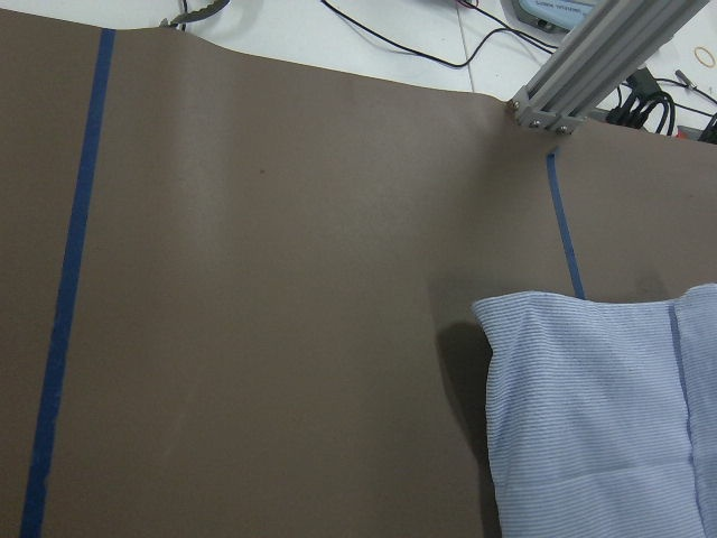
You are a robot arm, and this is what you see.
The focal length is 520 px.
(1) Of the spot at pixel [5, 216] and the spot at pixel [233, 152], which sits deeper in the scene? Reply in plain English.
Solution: Comparing how far the spot at pixel [5, 216] and the spot at pixel [233, 152] are from the camera, the farther is the spot at pixel [233, 152].
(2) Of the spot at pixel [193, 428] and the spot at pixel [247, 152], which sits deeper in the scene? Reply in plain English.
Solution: Comparing how far the spot at pixel [193, 428] and the spot at pixel [247, 152] are from the camera, the farther is the spot at pixel [247, 152].
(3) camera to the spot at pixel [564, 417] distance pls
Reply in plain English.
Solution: The distance from the camera to the spot at pixel [564, 417] is 14.6in.
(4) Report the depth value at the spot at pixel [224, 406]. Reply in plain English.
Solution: The camera sees the spot at pixel [224, 406] at a depth of 12.8in.
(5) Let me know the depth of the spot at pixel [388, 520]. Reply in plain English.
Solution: The spot at pixel [388, 520] lies at roughly 12.9in from the camera.
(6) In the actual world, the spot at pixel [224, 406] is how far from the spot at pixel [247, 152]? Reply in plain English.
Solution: The vector from the spot at pixel [224, 406] to the spot at pixel [247, 152] has a length of 7.5in.
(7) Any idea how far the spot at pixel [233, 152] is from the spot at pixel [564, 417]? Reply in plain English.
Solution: A string stretched from the spot at pixel [233, 152] to the spot at pixel [564, 417] would measure 12.2in.
